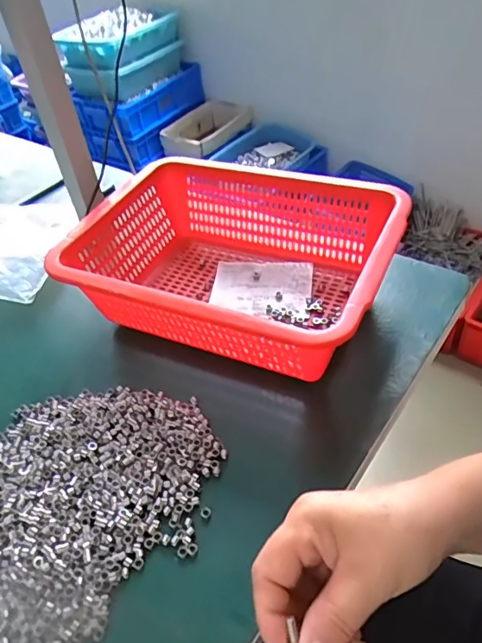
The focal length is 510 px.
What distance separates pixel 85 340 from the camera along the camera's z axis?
21.86 inches

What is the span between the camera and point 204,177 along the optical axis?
606 mm

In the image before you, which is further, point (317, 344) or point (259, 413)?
point (259, 413)

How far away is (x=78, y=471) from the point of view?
419 millimetres

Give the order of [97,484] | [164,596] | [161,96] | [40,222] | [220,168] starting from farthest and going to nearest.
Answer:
[161,96] > [40,222] > [220,168] > [97,484] > [164,596]

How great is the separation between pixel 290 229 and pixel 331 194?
0.07 meters

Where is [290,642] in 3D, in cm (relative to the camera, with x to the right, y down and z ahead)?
(2.5, 16.4, 26.1)

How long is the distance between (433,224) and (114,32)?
134.4cm

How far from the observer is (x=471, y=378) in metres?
1.37

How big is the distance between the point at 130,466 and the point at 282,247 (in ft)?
1.01

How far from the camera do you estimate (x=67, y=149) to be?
60.7cm

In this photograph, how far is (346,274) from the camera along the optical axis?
1.836 feet

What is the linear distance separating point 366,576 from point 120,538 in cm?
19.2

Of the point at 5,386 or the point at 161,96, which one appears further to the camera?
the point at 161,96

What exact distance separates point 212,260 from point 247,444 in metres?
0.26

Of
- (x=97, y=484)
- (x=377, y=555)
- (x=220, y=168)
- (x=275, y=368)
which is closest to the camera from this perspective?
(x=377, y=555)

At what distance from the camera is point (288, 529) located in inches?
11.03

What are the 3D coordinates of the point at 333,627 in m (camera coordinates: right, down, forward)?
(0.047, 0.155, 0.257)

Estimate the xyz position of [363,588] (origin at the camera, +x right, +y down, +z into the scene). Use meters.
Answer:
(0.063, 0.137, 0.261)

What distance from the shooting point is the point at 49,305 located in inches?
22.98

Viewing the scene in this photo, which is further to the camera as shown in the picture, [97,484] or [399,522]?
[97,484]

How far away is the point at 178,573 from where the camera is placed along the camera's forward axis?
1.182 feet

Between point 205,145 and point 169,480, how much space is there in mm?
1686
